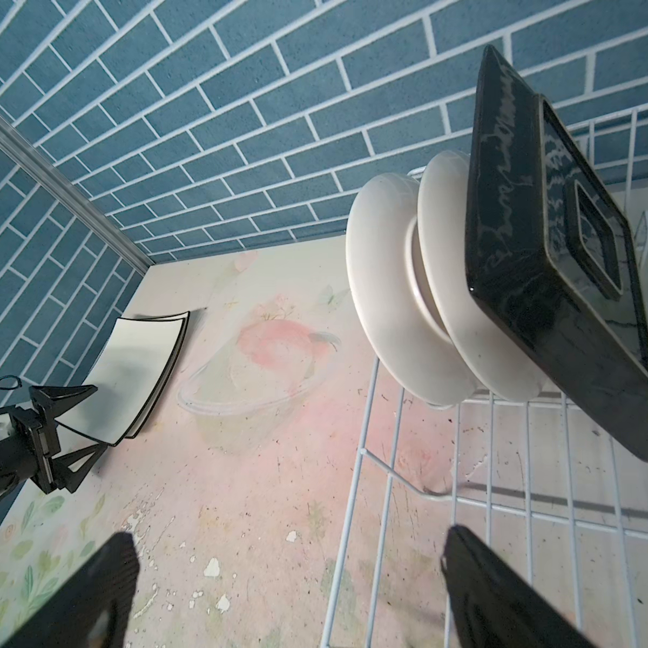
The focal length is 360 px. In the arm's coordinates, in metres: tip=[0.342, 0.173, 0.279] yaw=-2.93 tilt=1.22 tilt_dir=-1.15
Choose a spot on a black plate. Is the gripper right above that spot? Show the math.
Black plate: pixel (551, 250)
Going straight down, the gripper lands at: (456, 624)
Error right in the image: about 0.116 m
Error up in the image: about 0.134 m
Image right, in the arm's axes = (cos(yaw), sin(yaw)) = (cos(-2.93), sin(-2.93)) = (-0.978, -0.210)
Image up, in the arm's axes = (-sin(yaw), cos(yaw)) = (0.210, -0.978)
Move = error right * image right + error up * image up = 0.116 * (-0.978, -0.210) + 0.134 * (0.210, -0.978) = (-0.085, -0.155) m
Target = tip + move = (0.342, 0.173) + (-0.085, -0.155) = (0.257, 0.018) m
Length of the move = sqrt((-0.085)^2 + (-0.155)^2) = 0.177 m
Lined up (within 0.02 m)? 0.177 >= 0.02, so no
